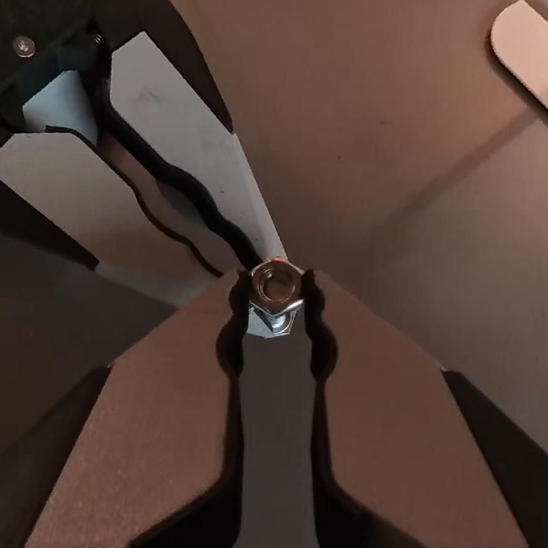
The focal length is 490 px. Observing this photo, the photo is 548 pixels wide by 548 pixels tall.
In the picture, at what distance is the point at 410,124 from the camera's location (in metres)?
0.267

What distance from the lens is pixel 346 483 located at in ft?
0.230

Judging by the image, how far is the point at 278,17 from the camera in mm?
301

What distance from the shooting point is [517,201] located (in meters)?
0.245

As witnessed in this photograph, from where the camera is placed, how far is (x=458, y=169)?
25.4 cm

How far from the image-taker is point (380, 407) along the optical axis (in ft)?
0.277

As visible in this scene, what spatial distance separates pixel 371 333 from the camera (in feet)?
0.347

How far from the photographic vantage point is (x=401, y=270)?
0.765ft

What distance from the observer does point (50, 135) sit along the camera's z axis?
150 mm
